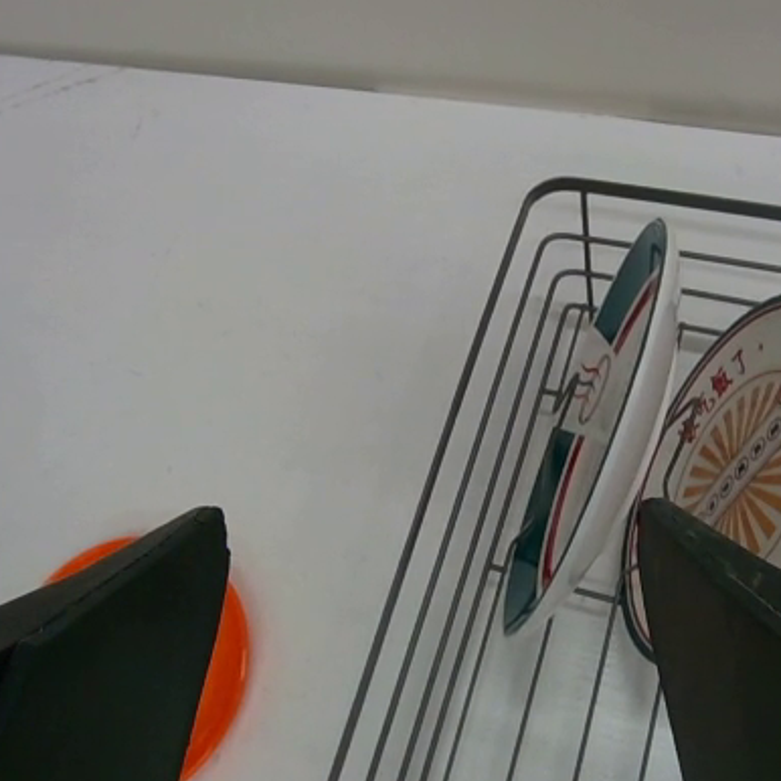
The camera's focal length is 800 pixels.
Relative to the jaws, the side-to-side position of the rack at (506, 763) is 3 cm to the right.
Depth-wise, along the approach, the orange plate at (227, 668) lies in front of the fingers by 9 cm.
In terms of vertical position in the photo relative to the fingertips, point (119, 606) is further down.
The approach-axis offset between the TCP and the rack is 4 cm.
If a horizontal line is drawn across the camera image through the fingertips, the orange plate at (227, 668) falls below it.
